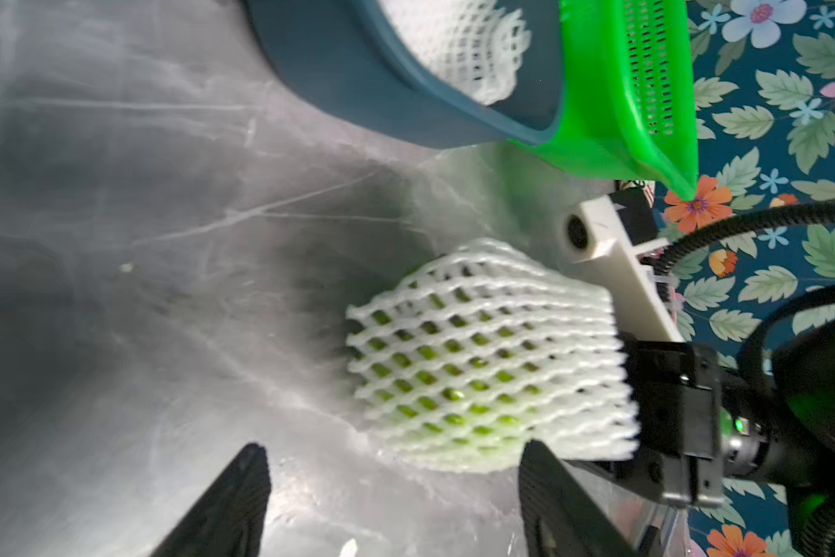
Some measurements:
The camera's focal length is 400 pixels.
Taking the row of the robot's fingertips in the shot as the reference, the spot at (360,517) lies below it.
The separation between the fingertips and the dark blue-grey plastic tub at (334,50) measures 0.113m.
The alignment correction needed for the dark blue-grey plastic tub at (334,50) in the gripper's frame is 0.022m to the left and 0.078m up.
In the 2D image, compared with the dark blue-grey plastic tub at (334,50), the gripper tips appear lower.
